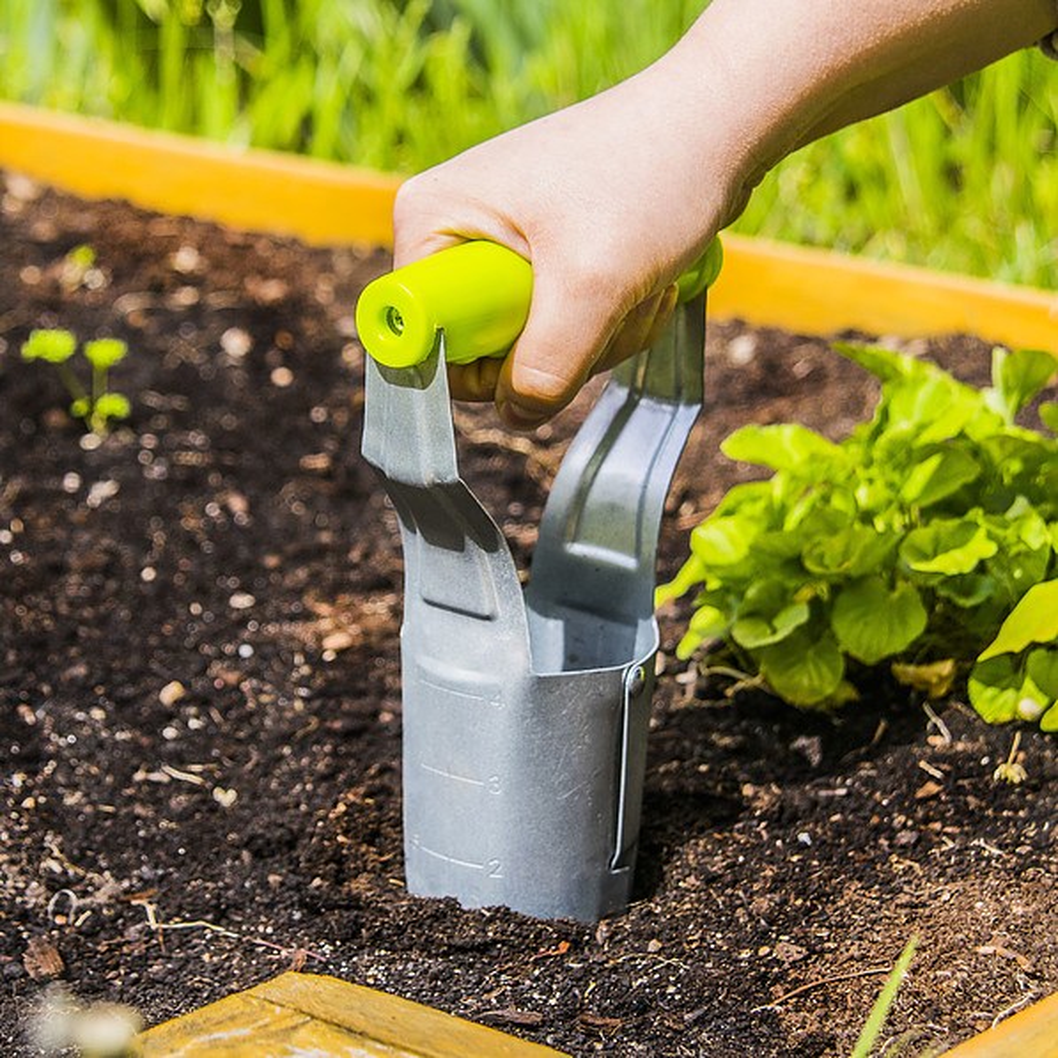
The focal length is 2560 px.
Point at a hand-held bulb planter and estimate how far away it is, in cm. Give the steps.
Position in the image: (495, 642)
Opposite edges: (511, 254), (532, 913)
Apparent size = √((532 − 511)² + (913 − 254)²) = 659 px
Actual size ≈ 20.0 cm
Distance = focal length × actual size ÷ apparent size = 2560 × 20.0 ÷ 659 = 77.7 cm
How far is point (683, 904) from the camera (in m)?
0.807
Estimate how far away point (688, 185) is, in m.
0.715
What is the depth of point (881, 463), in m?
0.870
